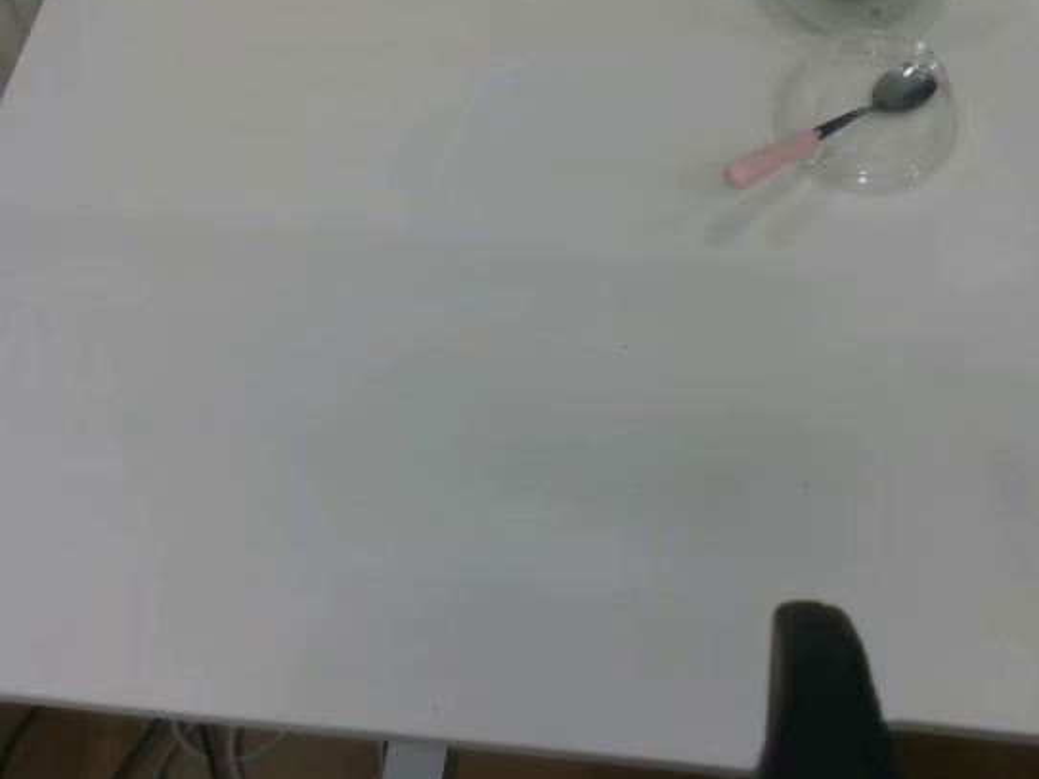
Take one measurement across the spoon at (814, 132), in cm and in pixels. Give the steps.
Actual size ≈ 11.8 cm
Opposite edges: (724, 178), (932, 74)
Apparent size = √((932 − 724)² + (178 − 74)²) = 233 px
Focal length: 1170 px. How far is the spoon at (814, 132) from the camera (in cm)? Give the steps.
Depth = focal length × actual size / apparent size = 1170 × 11.8 / 233 = 59.3 cm
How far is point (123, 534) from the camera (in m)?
0.492
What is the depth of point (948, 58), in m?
0.590
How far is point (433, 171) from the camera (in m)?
0.568
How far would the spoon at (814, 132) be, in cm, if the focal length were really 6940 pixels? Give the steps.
Depth = focal length × actual size / apparent size = 6940 × 11.8 / 233 = 351.5 cm
